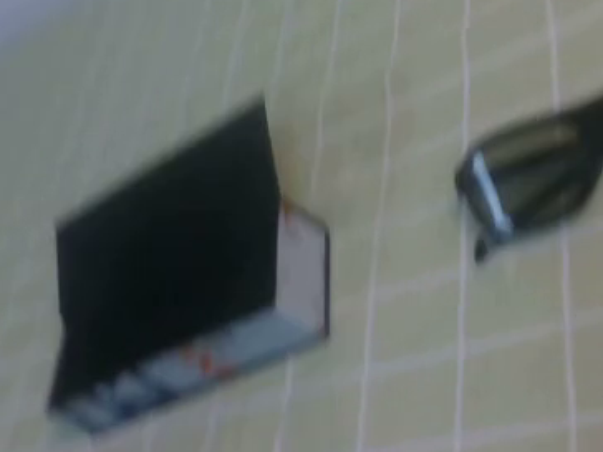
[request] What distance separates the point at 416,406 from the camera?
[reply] Maybe 42 centimetres.
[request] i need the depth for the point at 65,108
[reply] It's roughly 98 centimetres from the lens.
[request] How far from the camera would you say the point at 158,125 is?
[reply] Roughly 79 centimetres.
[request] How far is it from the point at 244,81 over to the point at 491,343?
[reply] Somewhere around 37 centimetres.
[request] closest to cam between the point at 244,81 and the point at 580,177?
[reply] The point at 580,177 is in front.
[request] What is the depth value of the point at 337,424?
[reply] I'd estimate 45 centimetres.
